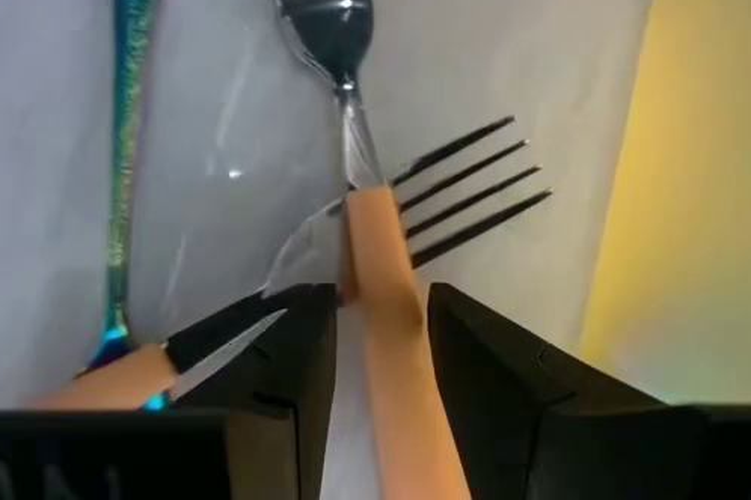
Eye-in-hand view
How much space is there between your fingertips and the orange handle seen at 380,312? ~0.004 metres
